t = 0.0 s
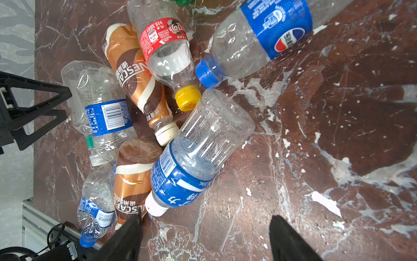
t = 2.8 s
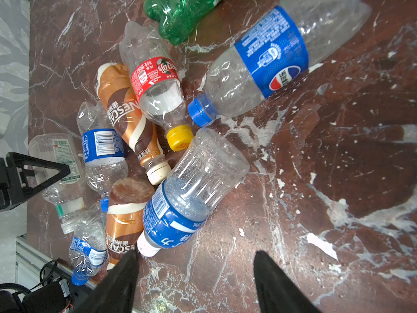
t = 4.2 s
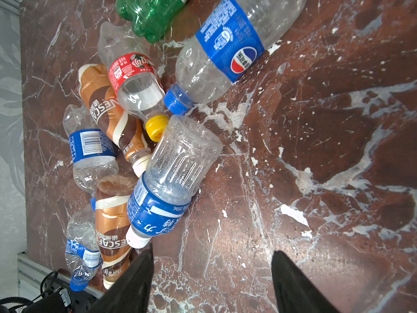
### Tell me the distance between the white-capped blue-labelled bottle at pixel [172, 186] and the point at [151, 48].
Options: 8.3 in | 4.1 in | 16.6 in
8.3 in

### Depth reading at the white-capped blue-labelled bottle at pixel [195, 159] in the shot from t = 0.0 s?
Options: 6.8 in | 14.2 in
6.8 in

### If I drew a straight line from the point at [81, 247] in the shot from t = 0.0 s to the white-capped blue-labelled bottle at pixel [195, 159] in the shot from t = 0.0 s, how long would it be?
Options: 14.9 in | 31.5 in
14.9 in

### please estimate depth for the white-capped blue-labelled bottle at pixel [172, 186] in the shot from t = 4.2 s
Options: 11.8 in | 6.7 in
6.7 in

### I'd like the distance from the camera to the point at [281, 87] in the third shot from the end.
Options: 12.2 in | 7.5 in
7.5 in

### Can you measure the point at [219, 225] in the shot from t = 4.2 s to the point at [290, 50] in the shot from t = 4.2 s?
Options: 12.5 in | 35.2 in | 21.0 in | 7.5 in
7.5 in

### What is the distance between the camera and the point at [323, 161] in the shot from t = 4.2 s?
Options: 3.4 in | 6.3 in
6.3 in

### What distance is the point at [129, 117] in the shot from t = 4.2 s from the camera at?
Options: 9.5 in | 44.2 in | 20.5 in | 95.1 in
9.5 in

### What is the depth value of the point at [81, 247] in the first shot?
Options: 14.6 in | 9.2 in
14.6 in

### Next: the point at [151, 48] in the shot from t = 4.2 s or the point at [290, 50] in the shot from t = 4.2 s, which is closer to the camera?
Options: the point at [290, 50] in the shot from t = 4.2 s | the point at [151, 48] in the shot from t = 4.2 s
the point at [290, 50] in the shot from t = 4.2 s

